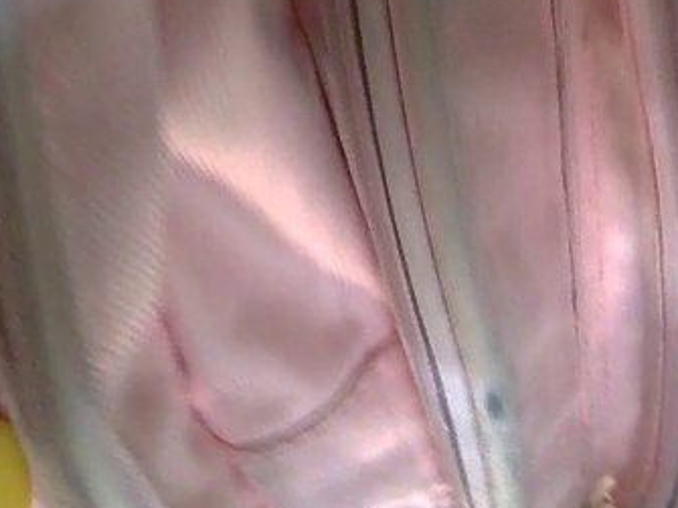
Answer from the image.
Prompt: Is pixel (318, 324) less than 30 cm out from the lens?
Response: yes

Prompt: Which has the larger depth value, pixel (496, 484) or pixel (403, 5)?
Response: pixel (496, 484)

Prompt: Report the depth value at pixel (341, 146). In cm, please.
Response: 10.7

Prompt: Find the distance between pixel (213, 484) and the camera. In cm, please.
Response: 11.9

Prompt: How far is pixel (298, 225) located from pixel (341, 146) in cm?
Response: 1.2

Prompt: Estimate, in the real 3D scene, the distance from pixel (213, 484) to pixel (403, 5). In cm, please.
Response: 7.2

